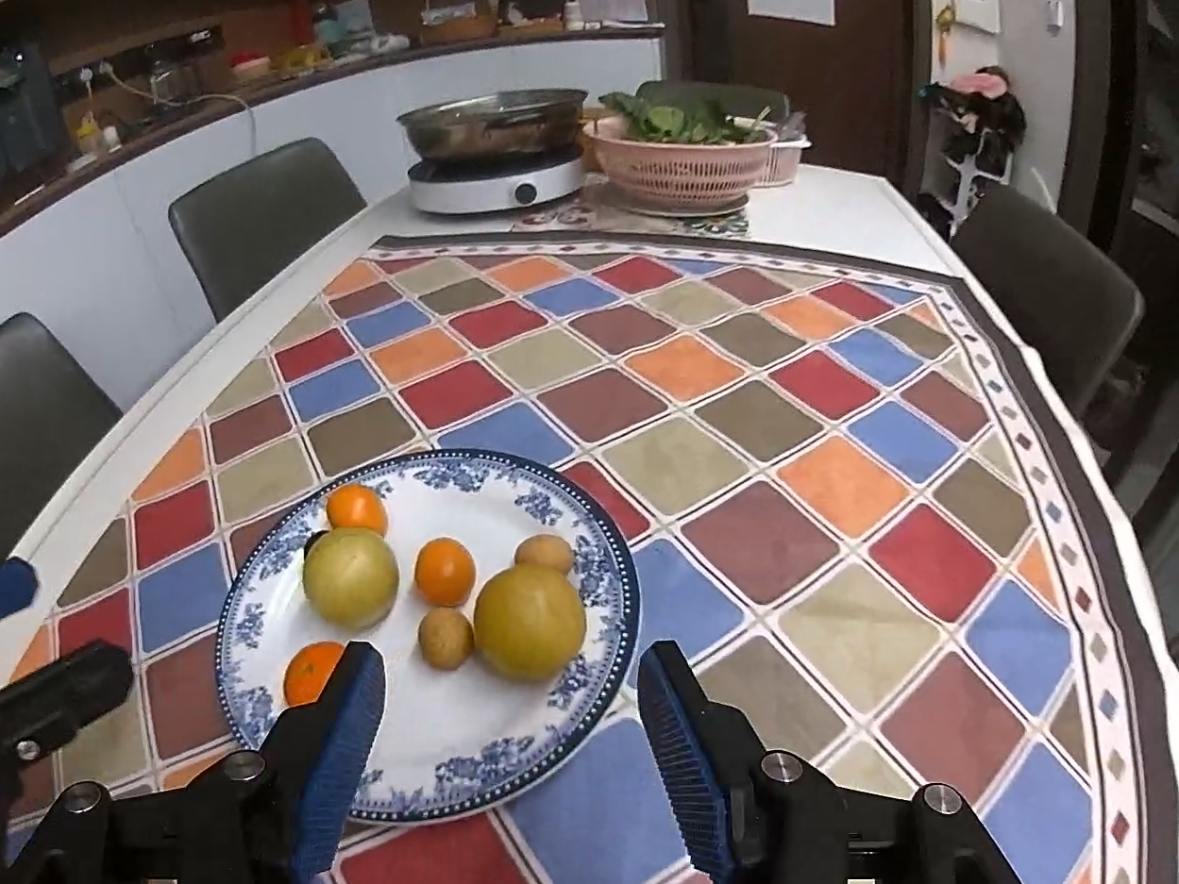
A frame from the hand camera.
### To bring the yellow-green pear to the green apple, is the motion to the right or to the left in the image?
left

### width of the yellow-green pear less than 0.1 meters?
yes

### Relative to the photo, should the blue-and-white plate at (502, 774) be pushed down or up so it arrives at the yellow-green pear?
up

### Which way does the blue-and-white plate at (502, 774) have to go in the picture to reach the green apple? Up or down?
up

